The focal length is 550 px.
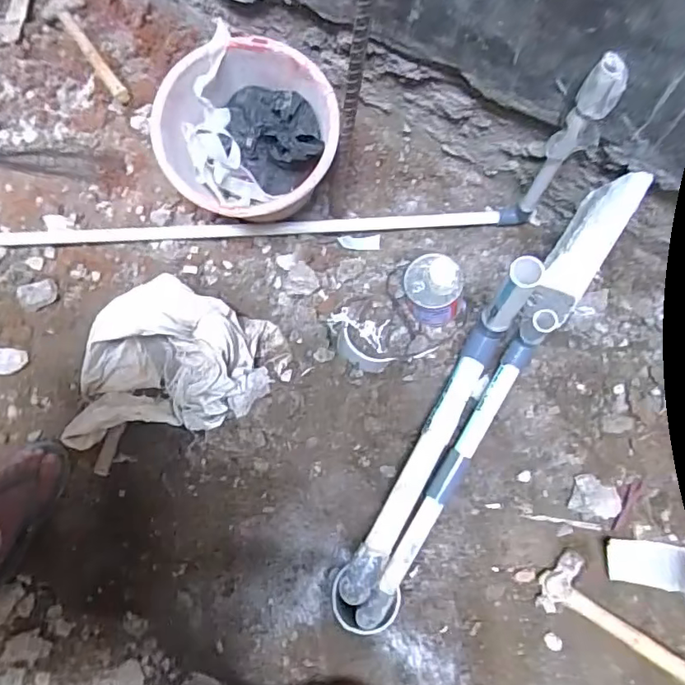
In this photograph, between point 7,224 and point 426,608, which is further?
point 7,224

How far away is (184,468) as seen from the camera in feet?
3.082

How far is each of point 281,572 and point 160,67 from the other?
101.0cm

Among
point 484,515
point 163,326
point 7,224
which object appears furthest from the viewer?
point 7,224

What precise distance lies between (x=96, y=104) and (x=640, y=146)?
1018 mm

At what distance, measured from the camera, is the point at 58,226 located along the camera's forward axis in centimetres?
107.6

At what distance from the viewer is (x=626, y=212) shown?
0.802 m

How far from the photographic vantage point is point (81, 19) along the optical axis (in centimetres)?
116.7

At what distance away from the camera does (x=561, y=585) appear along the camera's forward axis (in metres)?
0.919

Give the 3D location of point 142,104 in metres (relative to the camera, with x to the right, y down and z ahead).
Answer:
(-0.410, -0.486, 1.122)

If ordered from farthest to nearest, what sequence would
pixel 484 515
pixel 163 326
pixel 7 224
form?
pixel 7 224, pixel 484 515, pixel 163 326

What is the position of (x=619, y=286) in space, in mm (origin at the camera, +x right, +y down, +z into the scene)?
(523, -106, 1035)

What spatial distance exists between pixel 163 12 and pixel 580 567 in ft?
4.418

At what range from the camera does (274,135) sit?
888 millimetres

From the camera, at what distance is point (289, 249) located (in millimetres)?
1051

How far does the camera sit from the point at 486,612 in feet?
3.072

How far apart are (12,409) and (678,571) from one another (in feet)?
3.889

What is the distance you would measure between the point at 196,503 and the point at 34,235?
1.942 ft

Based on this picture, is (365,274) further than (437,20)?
Yes

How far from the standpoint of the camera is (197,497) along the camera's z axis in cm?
92.4

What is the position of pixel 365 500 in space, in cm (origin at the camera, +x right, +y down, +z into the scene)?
(4.1, 28.4, 98.8)

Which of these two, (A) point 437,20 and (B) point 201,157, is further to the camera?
(B) point 201,157

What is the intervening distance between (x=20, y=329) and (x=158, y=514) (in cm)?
44.5
